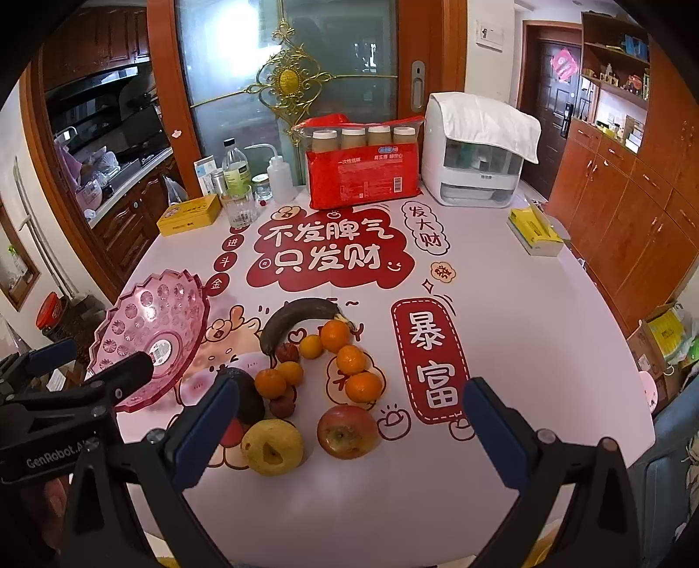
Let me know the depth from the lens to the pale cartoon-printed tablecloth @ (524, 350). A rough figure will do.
36 centimeters

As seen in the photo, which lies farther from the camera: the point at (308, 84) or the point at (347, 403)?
the point at (308, 84)

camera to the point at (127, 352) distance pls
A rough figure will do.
36 centimeters

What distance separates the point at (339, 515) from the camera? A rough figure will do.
24 centimeters

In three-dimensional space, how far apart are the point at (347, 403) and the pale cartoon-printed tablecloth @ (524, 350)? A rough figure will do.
30 centimeters

